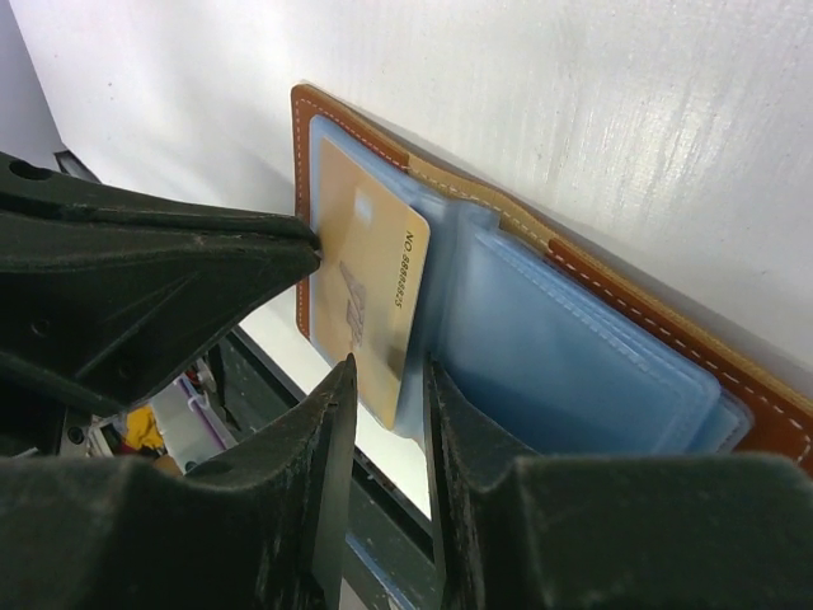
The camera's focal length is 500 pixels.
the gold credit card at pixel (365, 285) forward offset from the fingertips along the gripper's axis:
2.2 centimeters
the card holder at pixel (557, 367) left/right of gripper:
right
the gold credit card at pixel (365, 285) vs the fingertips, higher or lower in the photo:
higher
